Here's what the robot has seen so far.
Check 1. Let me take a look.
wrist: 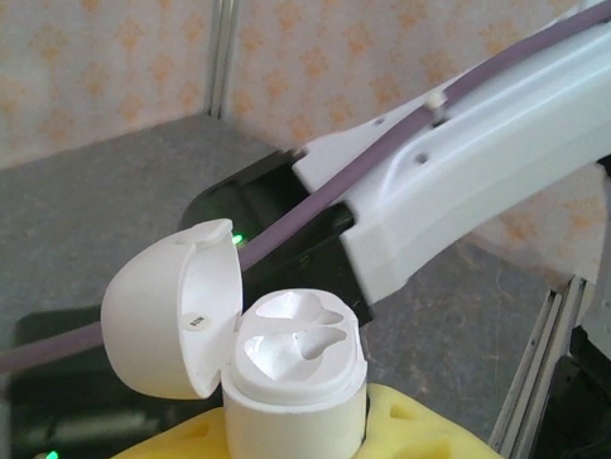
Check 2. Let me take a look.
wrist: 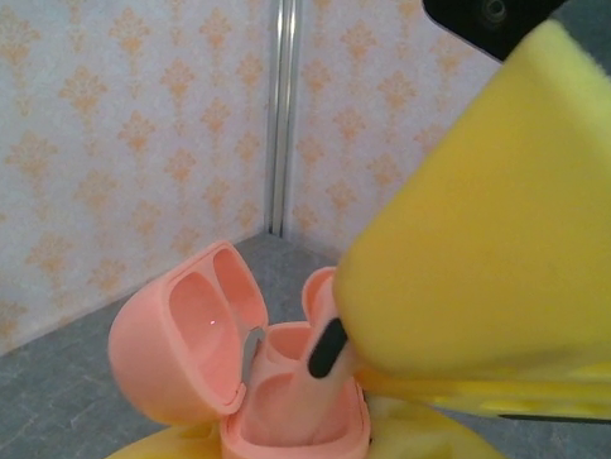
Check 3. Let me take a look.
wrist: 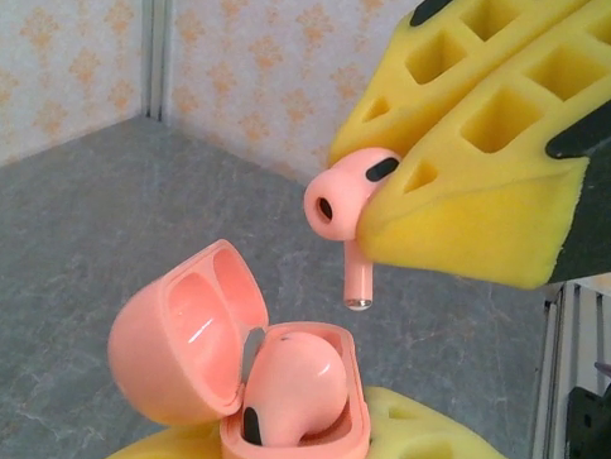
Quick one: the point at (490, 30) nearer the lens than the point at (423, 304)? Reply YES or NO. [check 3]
YES.
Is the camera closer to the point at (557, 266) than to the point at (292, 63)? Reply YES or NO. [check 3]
YES.
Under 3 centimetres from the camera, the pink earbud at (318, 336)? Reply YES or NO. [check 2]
NO.
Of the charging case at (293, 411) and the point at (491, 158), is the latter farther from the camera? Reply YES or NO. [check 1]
YES.
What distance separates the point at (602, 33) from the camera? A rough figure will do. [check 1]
Roughly 21 centimetres.
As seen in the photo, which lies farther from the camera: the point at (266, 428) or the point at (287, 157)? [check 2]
The point at (287, 157).
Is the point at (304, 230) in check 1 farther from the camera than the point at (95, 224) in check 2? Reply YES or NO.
NO.
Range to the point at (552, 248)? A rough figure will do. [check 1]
Roughly 78 centimetres.
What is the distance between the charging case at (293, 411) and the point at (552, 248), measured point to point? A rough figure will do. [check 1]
Roughly 82 centimetres.
